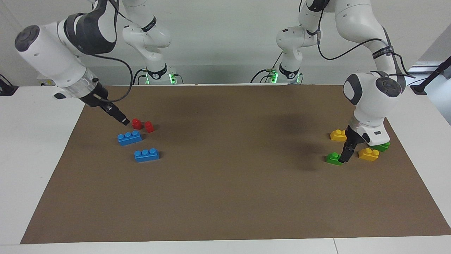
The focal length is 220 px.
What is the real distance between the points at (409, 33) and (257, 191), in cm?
189.2
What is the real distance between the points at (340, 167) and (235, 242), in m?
0.56
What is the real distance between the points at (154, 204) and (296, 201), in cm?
56.5
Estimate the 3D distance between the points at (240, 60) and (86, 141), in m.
1.33
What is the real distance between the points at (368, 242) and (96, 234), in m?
0.99
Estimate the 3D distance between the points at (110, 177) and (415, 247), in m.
1.20
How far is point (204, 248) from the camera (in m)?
0.77
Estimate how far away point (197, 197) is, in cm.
87.2
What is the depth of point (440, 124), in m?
1.12
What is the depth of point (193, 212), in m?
0.84
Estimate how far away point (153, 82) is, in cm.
132.3
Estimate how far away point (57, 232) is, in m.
0.79
